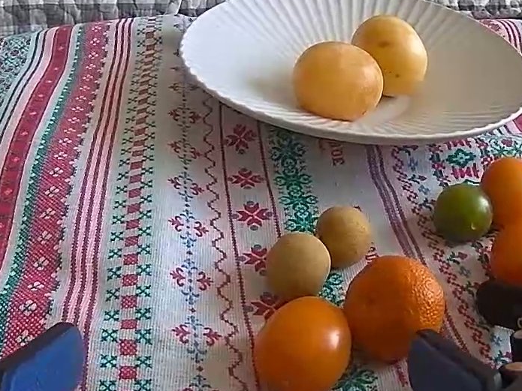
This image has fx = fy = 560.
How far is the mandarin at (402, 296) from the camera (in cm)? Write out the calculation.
Actual size ≈ 3.6 cm
Endpoints: (353, 337), (431, 273)
Apparent size = √((431 - 353)² + (337 - 273)²) = 101 px
Distance = focal length × actual size / apparent size = 560 × 3.6 / 101 = 20.0 cm
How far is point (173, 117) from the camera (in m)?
0.311
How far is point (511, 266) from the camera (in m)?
0.215
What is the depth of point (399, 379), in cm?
19.1
